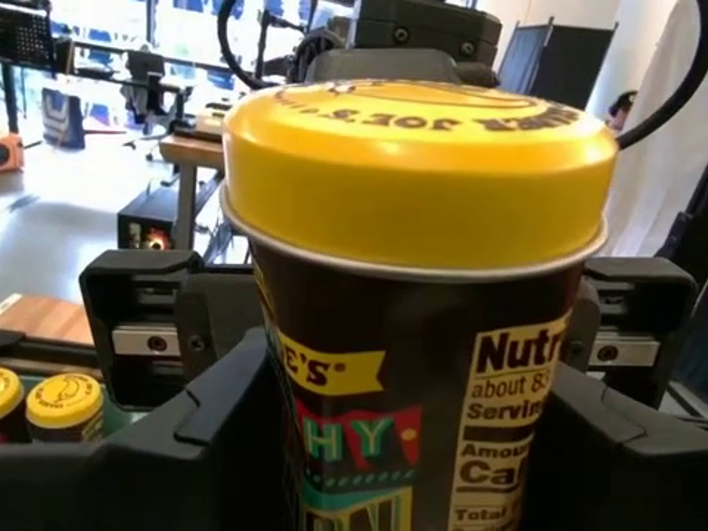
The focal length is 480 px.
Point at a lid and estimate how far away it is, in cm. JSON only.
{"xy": [397, 174], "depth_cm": 5.1}
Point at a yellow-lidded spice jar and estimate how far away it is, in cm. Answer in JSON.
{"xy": [67, 397], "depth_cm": 35.1}
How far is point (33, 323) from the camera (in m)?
0.60
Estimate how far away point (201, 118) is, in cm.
186.2
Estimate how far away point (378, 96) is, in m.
0.07
